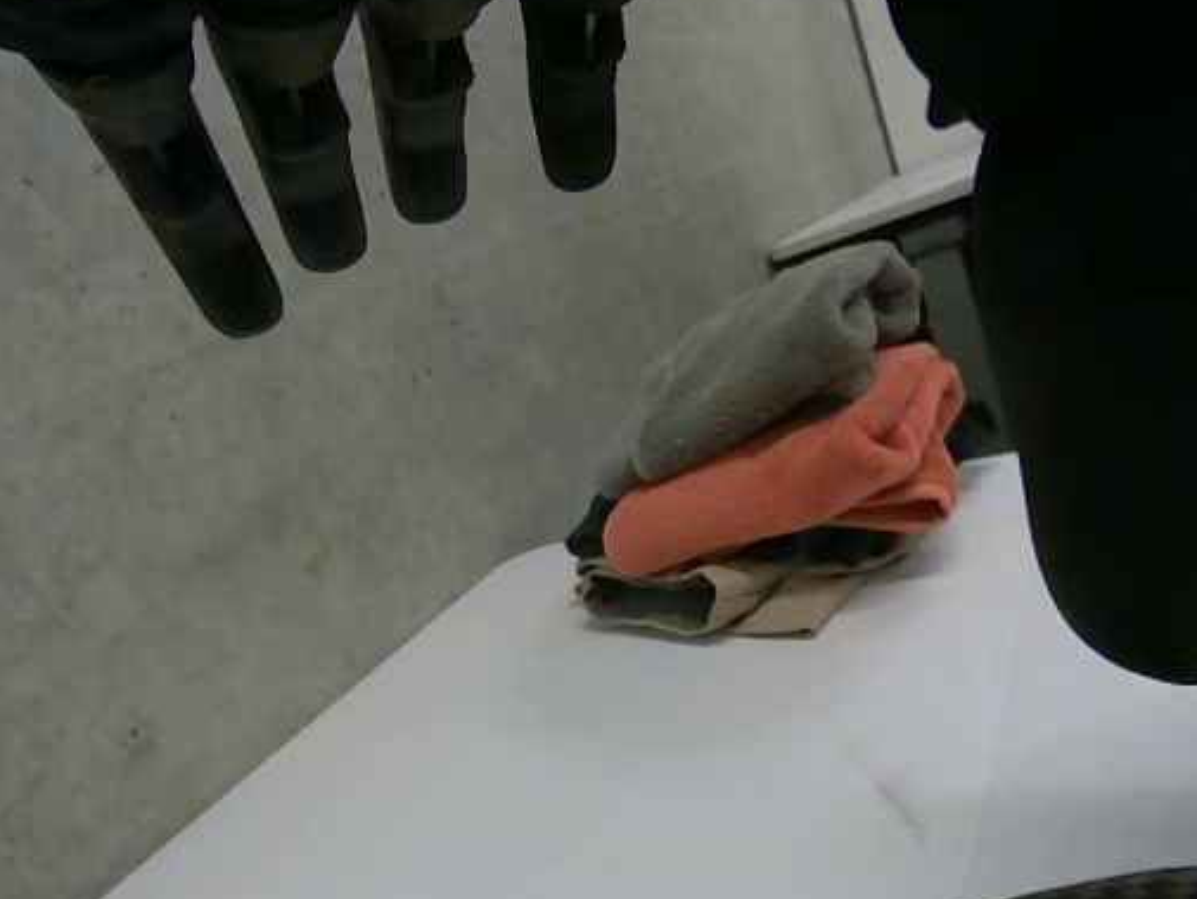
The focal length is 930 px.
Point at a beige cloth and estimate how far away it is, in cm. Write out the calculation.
Pixel: (740, 598)
Endpoints: (746, 557), (751, 633)
Size in the image = sqrt((751 - 746)**2 + (633 - 557)**2) = 76 px
Real size ~ 4.8 cm
Distance from the camera = focal length * real size / size in the image = 930 * 4.8 / 76 = 58.7 cm
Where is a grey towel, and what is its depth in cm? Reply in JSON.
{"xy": [795, 345], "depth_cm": 54.5}
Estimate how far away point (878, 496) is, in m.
0.539
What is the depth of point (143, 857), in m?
0.633
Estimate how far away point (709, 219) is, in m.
1.539
